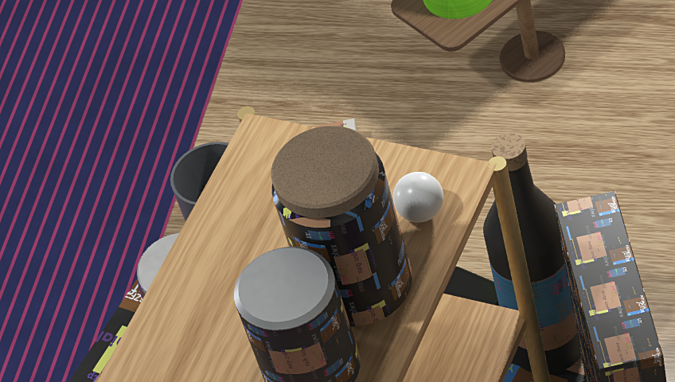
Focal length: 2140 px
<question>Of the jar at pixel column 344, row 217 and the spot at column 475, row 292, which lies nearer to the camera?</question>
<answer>the jar at pixel column 344, row 217</answer>
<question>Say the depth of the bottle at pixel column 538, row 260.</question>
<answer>1.95 metres</answer>
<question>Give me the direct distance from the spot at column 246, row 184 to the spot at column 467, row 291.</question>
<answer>0.47 metres</answer>
